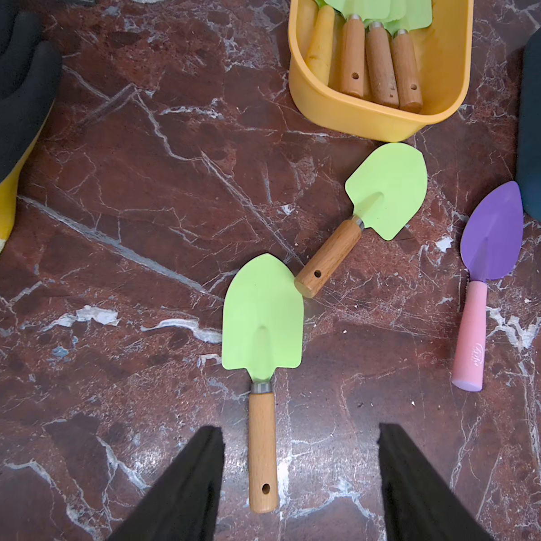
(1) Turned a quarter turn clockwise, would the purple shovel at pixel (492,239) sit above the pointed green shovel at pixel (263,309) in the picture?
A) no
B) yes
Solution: A
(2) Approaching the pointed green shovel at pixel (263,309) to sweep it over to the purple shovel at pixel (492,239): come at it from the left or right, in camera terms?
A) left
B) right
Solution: A
